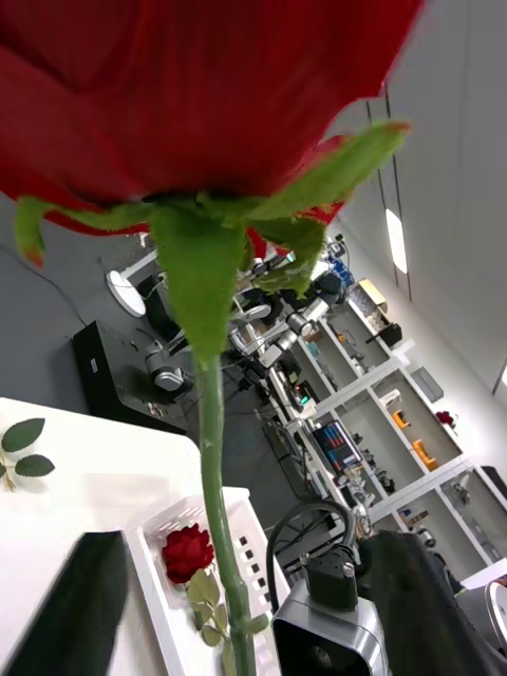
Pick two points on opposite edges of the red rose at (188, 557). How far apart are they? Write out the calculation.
Physical size: about 6.6 cm
Opposite edges: (180, 530), (193, 573)
Size in pixels = sqrt((193 - 180)^2 + (573 - 530)^2) = 45 px
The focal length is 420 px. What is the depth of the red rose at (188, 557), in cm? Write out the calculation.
Distance from the camera = focal length * physical size / size in pixels = 420 * 6.6 / 45 = 61.6 cm
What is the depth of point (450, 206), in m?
3.965
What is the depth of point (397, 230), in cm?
507.5
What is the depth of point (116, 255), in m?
4.145
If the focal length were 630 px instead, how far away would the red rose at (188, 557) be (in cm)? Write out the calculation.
Distance from the camera = focal length * physical size / size in pixels = 630 * 6.6 / 45 = 92.4 cm
